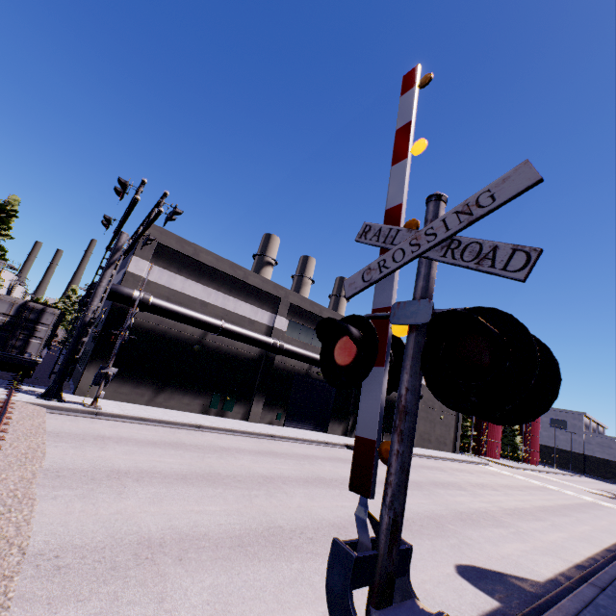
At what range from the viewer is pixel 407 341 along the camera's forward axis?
9.07 ft

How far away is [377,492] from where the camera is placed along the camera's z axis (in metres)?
13.1

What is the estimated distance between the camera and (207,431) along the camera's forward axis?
17.0 m

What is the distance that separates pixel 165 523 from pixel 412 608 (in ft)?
20.3

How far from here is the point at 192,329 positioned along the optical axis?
69.3 feet

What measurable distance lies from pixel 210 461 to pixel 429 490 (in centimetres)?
1157

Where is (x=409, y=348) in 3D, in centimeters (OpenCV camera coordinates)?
(90, 36, 271)

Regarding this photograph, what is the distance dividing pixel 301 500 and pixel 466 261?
9.96 m

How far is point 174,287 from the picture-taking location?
67.4ft

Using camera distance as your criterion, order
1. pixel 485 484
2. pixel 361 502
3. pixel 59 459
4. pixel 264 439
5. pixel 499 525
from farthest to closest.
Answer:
pixel 485 484, pixel 264 439, pixel 499 525, pixel 59 459, pixel 361 502

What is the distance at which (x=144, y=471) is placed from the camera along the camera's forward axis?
358 inches

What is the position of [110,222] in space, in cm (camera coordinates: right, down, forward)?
(-859, -370, 1338)

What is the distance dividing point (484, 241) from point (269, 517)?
335 inches

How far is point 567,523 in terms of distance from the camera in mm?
16297

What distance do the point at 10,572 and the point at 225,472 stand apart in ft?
23.3

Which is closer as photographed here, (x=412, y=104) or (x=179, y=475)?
(x=412, y=104)

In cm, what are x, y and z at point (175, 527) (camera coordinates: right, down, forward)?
(-274, 456, 639)

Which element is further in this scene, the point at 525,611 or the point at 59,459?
the point at 59,459

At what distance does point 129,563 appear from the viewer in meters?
4.98

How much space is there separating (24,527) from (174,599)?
2.95m

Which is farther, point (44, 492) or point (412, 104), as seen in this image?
point (44, 492)

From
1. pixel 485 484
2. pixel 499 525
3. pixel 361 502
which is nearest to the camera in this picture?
pixel 361 502

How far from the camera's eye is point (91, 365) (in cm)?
1727
